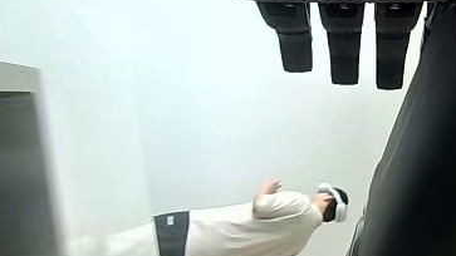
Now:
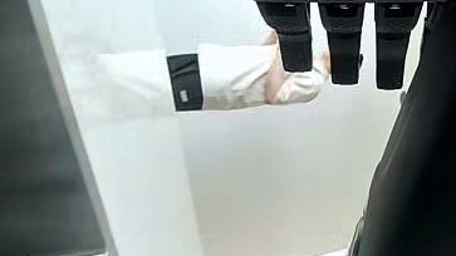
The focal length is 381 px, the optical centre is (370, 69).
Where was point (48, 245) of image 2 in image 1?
out of view
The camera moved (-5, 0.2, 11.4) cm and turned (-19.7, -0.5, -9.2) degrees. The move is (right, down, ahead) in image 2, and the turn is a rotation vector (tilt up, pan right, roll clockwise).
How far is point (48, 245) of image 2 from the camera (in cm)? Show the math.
In image 1: out of view, so can't triangulate
Depth by eye: about 32.8 cm
